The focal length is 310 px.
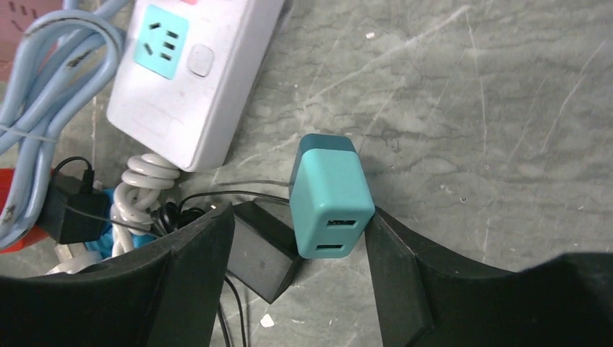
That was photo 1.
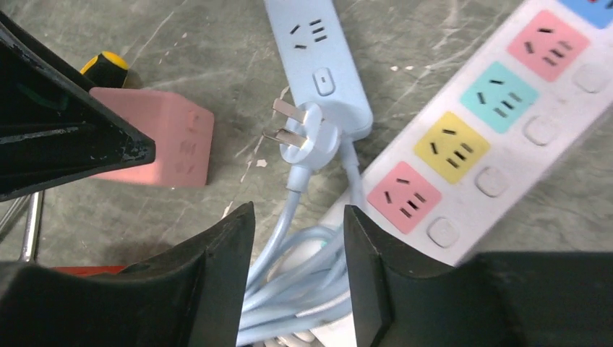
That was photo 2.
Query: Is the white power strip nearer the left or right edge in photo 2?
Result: Right
